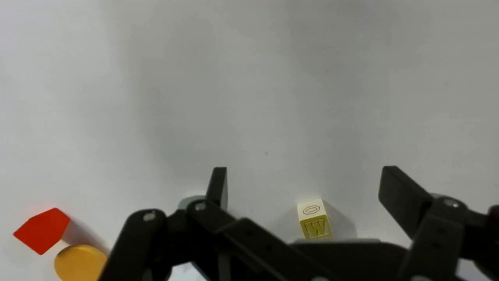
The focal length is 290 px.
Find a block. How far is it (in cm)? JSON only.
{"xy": [312, 216], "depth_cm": 30.5}
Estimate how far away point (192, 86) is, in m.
0.289
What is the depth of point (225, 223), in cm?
10.1
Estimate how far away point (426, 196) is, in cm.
12.6
